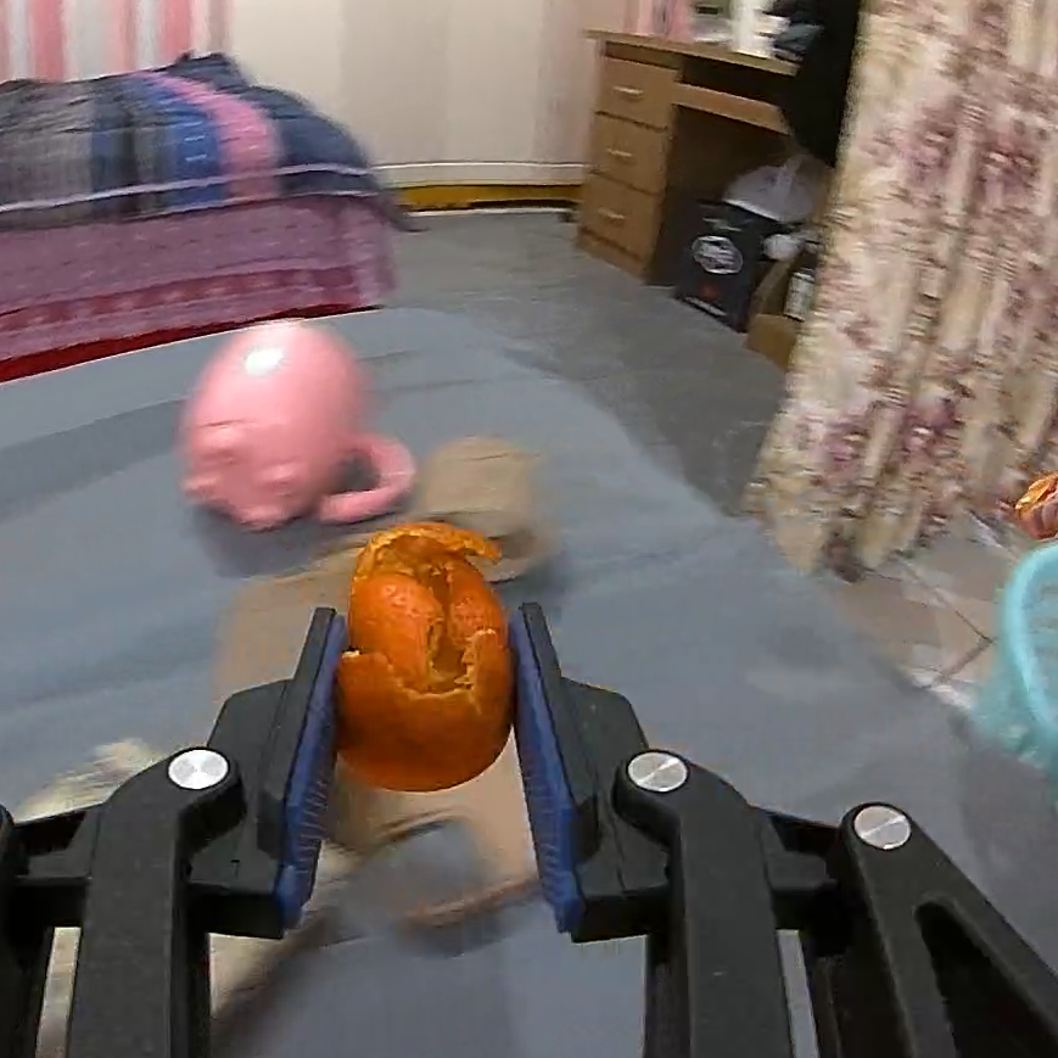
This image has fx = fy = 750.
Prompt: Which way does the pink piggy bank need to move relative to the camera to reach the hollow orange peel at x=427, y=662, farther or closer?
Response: closer

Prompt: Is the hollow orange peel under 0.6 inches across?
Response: no

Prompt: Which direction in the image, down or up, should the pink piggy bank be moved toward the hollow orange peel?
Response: down

